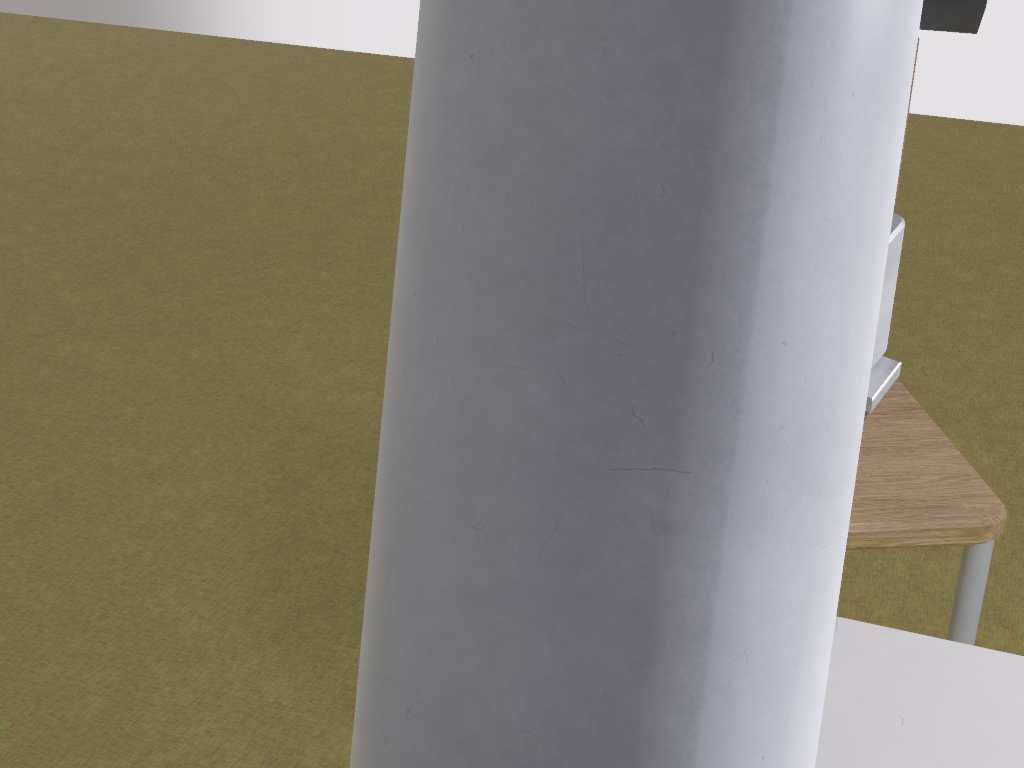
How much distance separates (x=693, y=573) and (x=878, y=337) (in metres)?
0.245

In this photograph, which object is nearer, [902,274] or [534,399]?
[534,399]

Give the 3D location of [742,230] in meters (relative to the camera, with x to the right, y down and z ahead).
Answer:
(0.034, -0.023, 0.219)

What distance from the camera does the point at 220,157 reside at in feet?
13.309

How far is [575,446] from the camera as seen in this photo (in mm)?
223

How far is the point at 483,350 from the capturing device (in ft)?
0.750

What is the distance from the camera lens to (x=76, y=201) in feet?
12.071

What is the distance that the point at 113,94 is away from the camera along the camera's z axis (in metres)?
4.643

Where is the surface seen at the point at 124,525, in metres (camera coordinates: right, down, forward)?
(-0.599, 0.219, 2.273)

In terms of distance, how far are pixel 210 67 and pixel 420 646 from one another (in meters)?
4.998

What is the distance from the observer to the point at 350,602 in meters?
2.099

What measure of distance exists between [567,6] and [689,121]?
2.5 cm

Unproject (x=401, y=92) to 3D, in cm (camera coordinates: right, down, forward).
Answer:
(-35.8, -94.5, 476.9)

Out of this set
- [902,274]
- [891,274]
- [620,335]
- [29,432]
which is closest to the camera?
[620,335]

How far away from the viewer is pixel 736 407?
0.223 meters

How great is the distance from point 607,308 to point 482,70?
0.138 ft

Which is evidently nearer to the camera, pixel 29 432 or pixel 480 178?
pixel 480 178

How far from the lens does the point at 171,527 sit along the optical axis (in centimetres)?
227.1

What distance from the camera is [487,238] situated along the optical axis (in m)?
0.227

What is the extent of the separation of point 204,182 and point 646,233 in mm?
3759

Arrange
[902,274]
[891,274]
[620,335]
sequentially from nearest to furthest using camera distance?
[620,335], [891,274], [902,274]

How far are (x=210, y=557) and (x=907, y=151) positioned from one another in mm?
2813

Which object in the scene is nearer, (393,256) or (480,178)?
(480,178)
